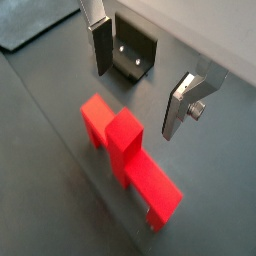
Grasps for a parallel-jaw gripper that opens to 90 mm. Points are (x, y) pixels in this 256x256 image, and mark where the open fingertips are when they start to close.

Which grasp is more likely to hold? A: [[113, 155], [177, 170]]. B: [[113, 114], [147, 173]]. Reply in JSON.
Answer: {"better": "B", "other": "finger_hits_object"}

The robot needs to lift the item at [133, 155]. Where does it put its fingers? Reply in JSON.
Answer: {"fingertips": [[106, 172], [152, 142]]}

